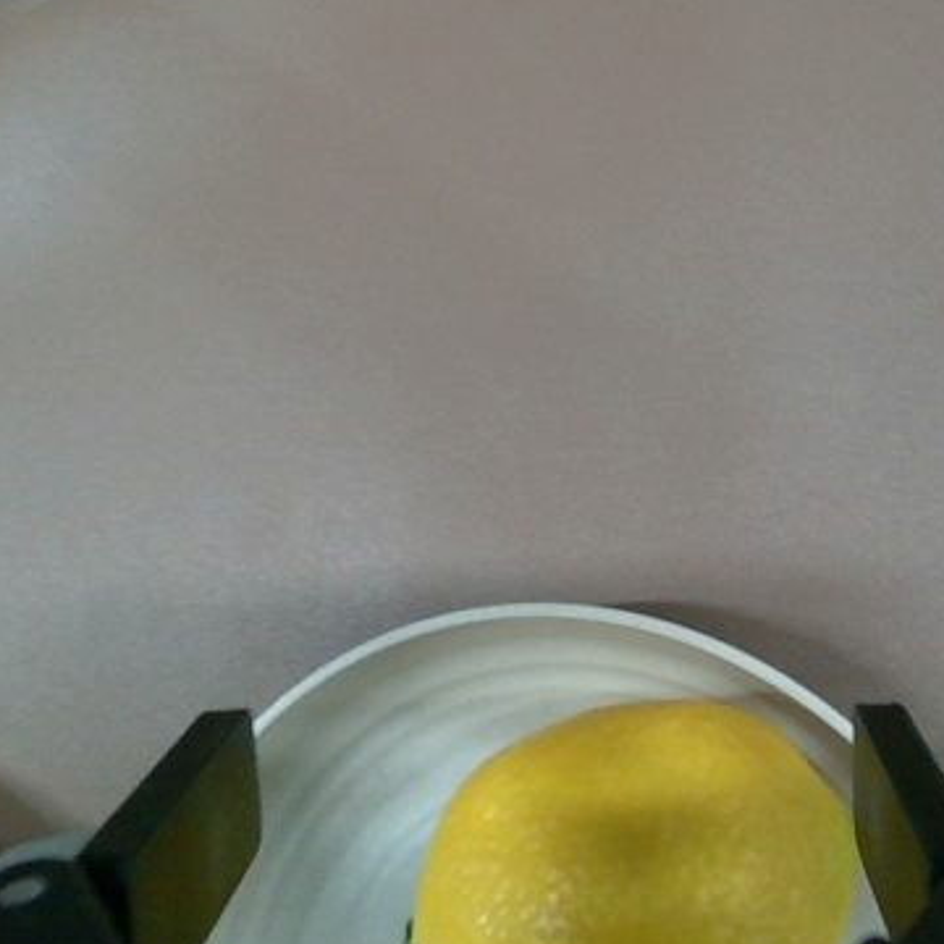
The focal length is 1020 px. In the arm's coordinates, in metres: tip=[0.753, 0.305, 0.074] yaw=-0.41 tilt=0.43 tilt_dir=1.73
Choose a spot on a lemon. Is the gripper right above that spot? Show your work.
Lemon: at (646, 840)
Where the gripper would land: (621, 699)
Offset right in the image ≈ 0.010 m
Offset up in the image ≈ -0.021 m
Image right, in the arm's axes = (cos(yaw), sin(yaw)) = (cos(-0.41), sin(-0.41)) = (0.917, -0.399)
Image up, in the arm's axes = (-sin(yaw), cos(yaw)) = (0.399, 0.917)
Move = offset right × image right + offset up × image up = 0.010 × (0.917, -0.399) + (-0.021) × (0.399, 0.917) = (0.001, -0.023) m
Goal = tip + move = (0.753, 0.305) + (0.001, -0.023) = (0.754, 0.282) m
Distance to move = √(0.001² + (-0.023)²) = 0.023 m
Lined up (within 0.02 m)? 0.023 ≥ 0.02, so no
